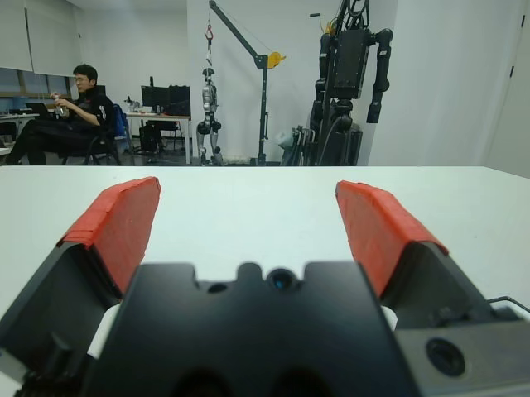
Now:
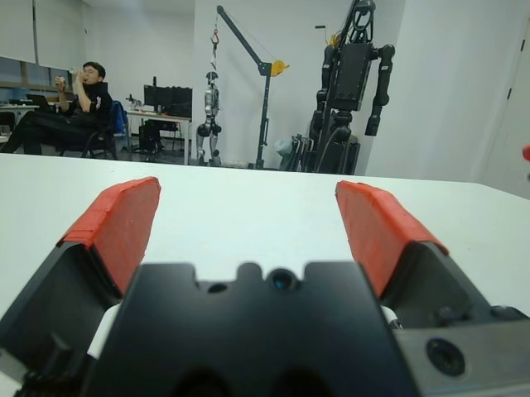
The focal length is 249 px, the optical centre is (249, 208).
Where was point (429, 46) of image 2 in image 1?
[428, 28]
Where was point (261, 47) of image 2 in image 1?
[256, 40]
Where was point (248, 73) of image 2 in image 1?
[244, 67]
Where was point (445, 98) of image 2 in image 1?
[446, 80]
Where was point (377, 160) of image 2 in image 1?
[380, 147]
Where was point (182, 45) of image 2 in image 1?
[177, 42]
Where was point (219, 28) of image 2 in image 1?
[212, 23]
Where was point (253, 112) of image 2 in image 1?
[252, 107]
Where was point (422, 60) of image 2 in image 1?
[422, 43]
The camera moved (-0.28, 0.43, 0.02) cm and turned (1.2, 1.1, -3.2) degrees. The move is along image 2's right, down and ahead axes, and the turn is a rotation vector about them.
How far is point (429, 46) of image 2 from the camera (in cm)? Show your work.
Match in image 1: (428, 28)
Lens distortion: small
Corrected for the turn = (428, 28) rotated by (-1.2, -1.1, 3.2) degrees = (428, 48)
Shift in y = 48 − 46 = 2 px, too small to triangulate
Estimated depth ≈ 231.8 cm
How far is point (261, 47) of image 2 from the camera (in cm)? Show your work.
Match in image 1: (256, 40)
Lens distortion: small
Corrected for the turn = (256, 40) rotated by (-1.2, -1.1, 3.2) degrees = (260, 48)
Shift in x = 260 − 261 = -1 px, too small to triangulate
Estimated depth ≈ 273.1 cm
